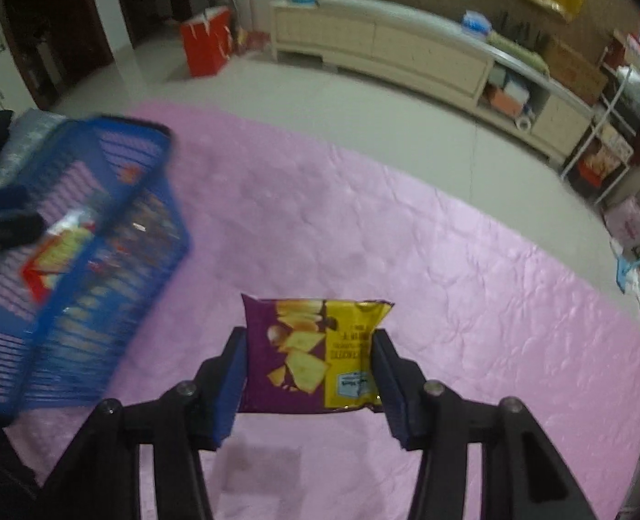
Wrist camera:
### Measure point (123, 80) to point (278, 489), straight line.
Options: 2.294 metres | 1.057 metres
2.294 metres

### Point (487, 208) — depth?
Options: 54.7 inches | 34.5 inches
34.5 inches

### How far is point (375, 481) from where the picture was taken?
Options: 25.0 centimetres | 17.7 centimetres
17.7 centimetres

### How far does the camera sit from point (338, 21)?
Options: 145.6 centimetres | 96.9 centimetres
96.9 centimetres

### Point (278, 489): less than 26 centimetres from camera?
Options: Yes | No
Yes

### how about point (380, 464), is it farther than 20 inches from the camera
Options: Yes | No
No

